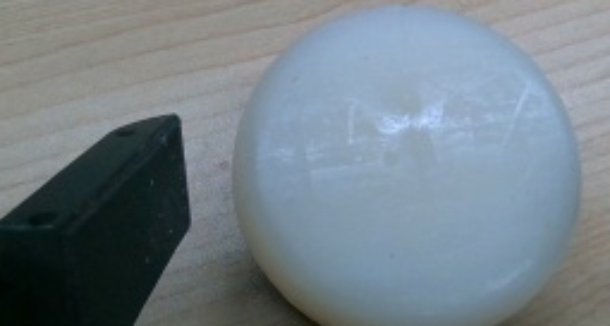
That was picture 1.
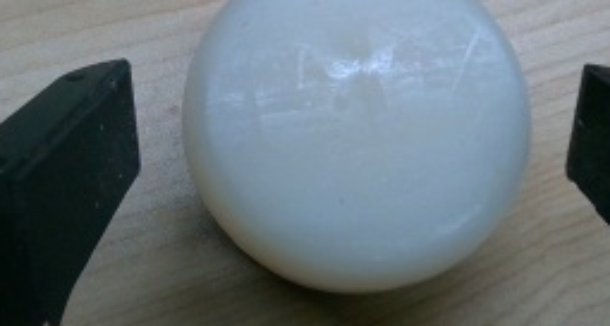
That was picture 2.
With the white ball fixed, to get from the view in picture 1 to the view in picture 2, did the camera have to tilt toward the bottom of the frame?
yes
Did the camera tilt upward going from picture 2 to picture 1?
yes
